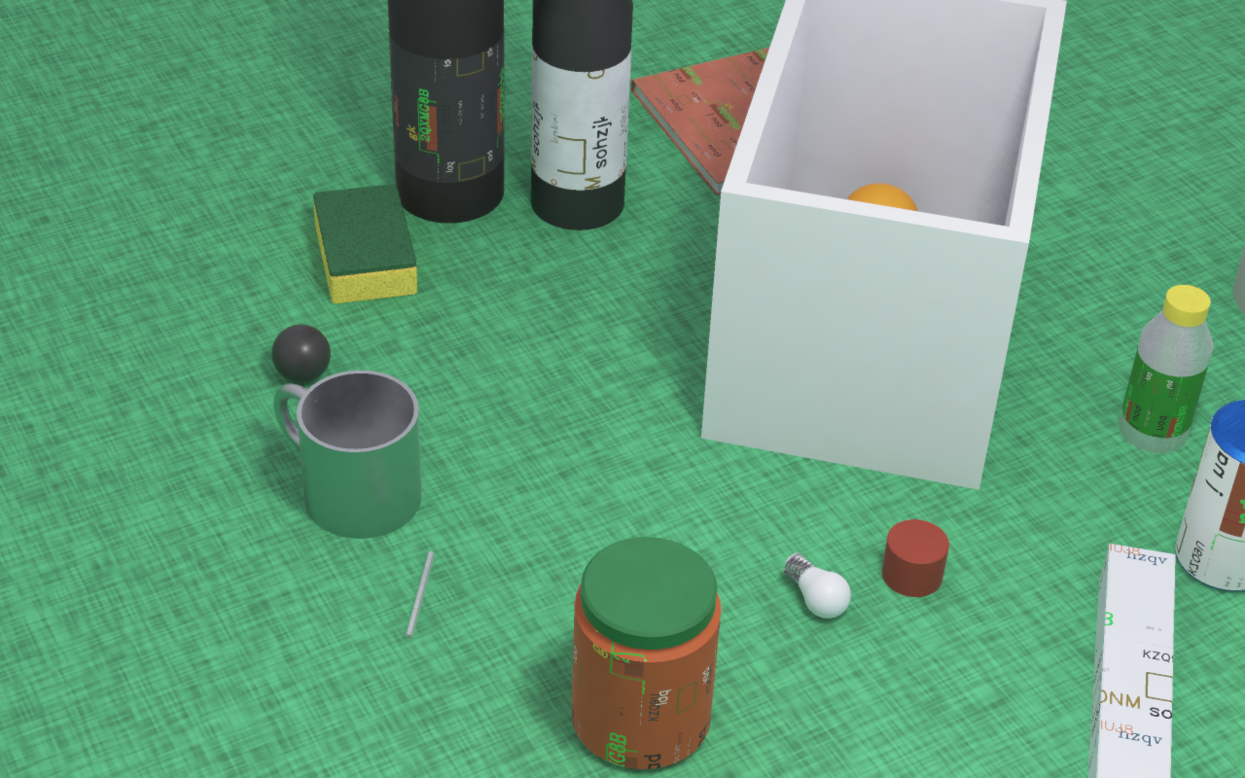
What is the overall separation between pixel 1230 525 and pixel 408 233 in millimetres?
649

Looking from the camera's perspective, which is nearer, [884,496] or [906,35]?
[884,496]

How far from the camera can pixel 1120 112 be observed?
1897 mm

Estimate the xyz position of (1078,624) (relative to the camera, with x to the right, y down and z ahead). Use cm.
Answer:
(30.1, 15.6, 144.9)

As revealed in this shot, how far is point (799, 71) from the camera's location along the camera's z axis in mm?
1652

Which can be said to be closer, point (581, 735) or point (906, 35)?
point (581, 735)

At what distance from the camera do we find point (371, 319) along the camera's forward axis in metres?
1.655

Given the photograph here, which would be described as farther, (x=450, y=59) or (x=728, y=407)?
(x=450, y=59)

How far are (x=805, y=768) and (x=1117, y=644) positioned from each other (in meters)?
0.215

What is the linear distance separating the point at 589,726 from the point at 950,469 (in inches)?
13.91

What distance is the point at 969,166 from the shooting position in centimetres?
171.1

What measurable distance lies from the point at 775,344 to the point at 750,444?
0.097m

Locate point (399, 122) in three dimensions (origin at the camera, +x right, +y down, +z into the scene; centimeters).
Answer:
(-17.4, -20.8, 170.5)

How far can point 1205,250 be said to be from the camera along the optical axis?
5.759 feet

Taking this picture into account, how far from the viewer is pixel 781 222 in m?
1.429

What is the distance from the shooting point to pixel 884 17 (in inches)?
64.63

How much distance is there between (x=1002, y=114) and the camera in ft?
5.489

